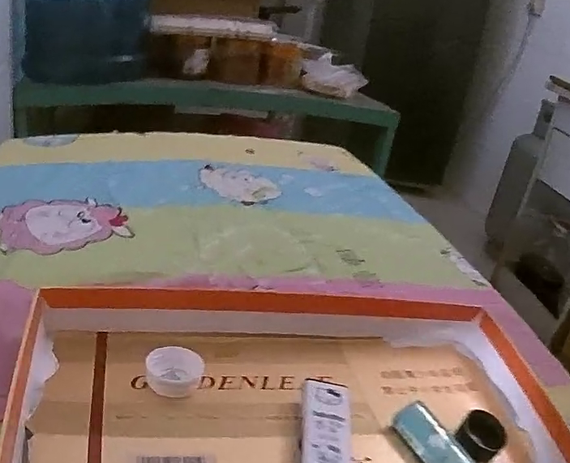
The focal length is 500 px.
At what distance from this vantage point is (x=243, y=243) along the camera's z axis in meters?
0.413

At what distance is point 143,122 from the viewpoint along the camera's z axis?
150.9cm

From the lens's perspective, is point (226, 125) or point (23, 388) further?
point (226, 125)

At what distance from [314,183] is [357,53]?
158.8 cm

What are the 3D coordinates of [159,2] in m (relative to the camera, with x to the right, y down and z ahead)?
(-0.241, -0.507, 0.975)

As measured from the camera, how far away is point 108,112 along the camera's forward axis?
5.017 feet

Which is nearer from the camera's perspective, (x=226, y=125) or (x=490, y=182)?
(x=226, y=125)

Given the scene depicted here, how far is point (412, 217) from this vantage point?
1.859 ft

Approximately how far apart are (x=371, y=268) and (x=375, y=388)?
0.513 feet

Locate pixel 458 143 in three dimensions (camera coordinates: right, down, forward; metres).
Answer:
(0.881, -0.479, 2.412)

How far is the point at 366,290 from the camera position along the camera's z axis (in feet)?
1.281

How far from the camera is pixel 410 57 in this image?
2.032 m

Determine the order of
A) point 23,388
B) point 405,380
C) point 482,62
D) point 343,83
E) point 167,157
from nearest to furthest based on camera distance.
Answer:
point 23,388 < point 405,380 < point 167,157 < point 343,83 < point 482,62

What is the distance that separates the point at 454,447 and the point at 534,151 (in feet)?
5.427

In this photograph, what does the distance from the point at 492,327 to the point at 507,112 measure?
2121mm

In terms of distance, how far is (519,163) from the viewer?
1.678m

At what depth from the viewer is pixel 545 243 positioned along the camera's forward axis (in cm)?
149.4

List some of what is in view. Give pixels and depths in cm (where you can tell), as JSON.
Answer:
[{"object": "dark fridge", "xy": [416, 17], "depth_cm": 194.3}, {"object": "white printed box", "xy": [324, 454], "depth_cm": 21.1}, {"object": "water jug", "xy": [89, 2]}, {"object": "cardboard tray", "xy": [263, 302], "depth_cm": 29.8}, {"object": "white cap", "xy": [170, 370], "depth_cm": 24.5}, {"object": "black cap", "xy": [484, 432], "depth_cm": 25.7}]
